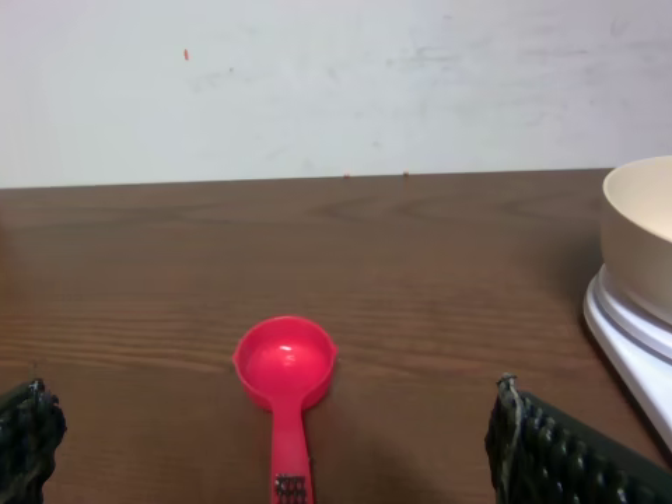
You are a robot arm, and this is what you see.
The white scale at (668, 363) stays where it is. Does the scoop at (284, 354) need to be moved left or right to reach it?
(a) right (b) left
a
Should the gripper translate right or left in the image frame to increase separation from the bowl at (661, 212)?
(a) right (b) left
b
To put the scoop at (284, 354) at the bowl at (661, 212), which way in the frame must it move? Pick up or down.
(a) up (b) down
a
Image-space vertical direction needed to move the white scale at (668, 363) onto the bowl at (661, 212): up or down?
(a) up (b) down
a
